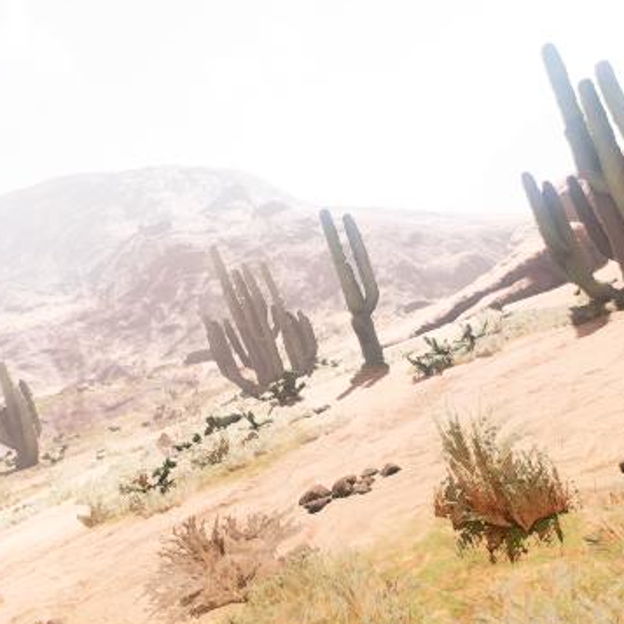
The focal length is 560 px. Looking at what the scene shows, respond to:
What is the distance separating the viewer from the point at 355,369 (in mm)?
12197

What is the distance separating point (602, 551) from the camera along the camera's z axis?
186 centimetres

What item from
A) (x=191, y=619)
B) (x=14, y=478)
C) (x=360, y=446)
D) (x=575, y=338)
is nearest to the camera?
(x=191, y=619)

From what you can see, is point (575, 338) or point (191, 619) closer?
point (191, 619)

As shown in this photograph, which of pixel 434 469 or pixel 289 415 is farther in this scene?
pixel 289 415

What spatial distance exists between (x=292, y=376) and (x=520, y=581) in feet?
31.6

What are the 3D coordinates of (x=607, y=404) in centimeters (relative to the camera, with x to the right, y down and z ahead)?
(190, 60, 356)

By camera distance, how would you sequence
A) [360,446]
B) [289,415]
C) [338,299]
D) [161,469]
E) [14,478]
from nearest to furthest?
[360,446]
[161,469]
[289,415]
[14,478]
[338,299]

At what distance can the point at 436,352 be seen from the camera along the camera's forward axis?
8.83m

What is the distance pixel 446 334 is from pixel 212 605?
1150 centimetres

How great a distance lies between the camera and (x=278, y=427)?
26.9ft

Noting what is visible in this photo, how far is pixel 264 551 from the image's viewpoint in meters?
2.41

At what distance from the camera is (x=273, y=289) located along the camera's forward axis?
1745 cm

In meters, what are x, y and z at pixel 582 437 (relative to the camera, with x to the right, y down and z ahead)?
(1.49, 0.70, 3.04)

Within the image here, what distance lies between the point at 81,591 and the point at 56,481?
9.28 metres

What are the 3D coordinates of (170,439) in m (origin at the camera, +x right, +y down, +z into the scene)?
(-2.51, 2.28, 9.81)

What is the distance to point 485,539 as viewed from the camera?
2.31 meters

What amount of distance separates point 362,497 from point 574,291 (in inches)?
416

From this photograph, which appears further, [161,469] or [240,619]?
[161,469]

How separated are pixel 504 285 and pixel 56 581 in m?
14.7

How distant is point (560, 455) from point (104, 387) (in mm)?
35970

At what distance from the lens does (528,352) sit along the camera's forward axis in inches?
270

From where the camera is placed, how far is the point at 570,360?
530 cm
